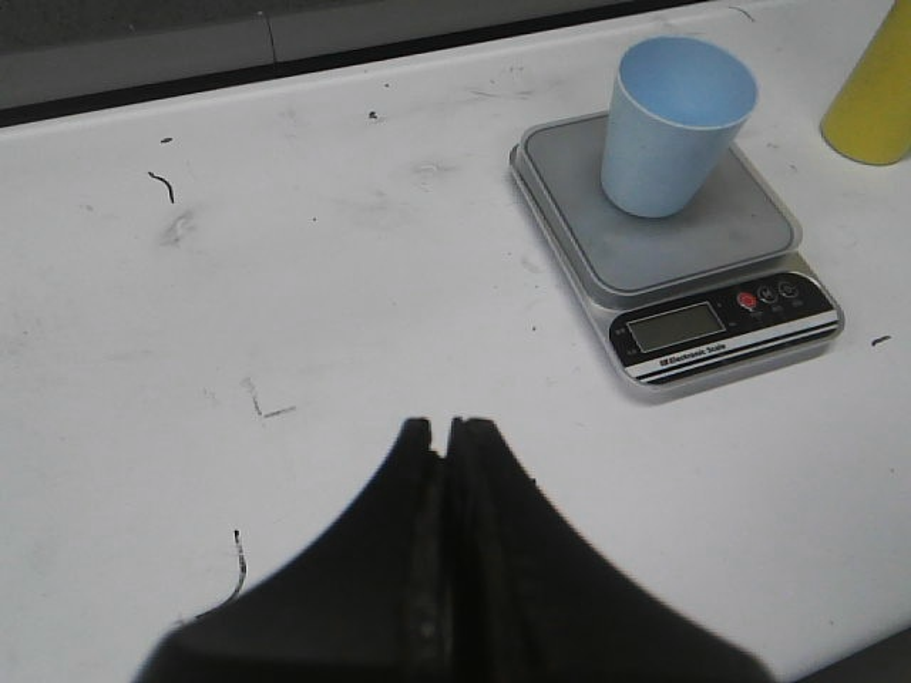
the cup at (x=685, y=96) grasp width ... 0.067 meters
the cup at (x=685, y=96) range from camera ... 0.414 meters
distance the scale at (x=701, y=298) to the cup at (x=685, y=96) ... 0.119 meters
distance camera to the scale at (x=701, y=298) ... 0.416 meters
